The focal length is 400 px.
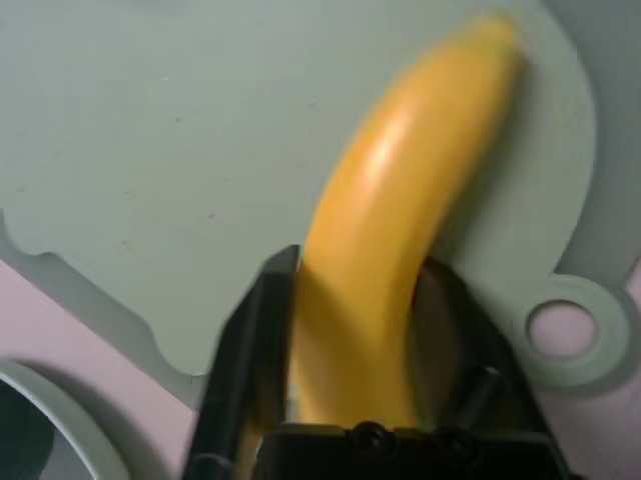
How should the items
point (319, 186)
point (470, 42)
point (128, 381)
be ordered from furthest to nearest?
point (128, 381)
point (319, 186)
point (470, 42)

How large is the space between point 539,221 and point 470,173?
0.024m

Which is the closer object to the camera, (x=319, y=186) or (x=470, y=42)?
(x=470, y=42)

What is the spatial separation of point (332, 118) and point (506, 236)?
66 millimetres

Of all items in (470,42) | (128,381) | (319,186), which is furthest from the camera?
(128,381)

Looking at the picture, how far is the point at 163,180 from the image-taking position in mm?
159

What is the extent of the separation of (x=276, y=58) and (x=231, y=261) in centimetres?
7.5

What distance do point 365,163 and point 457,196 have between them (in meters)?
0.032

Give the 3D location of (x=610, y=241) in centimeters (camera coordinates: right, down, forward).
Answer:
(8.0, 0.0, 10.8)

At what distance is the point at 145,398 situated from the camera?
171 millimetres

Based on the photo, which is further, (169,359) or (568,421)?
(169,359)

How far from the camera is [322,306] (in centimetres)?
11.0

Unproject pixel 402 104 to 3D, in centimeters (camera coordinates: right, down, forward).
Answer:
(2.1, -3.6, 10.3)

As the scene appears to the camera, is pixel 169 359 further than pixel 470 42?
Yes

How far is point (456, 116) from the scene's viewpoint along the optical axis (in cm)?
10.3

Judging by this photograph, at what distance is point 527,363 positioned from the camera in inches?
4.58

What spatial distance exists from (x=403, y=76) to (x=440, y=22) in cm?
1.8

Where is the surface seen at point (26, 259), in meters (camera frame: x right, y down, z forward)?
(-0.142, 0.008, 0.190)

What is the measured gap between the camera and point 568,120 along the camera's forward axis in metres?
0.107

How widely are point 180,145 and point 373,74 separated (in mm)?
78

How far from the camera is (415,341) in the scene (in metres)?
0.114

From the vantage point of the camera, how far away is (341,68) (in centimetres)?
12.8

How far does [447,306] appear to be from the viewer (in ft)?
0.312
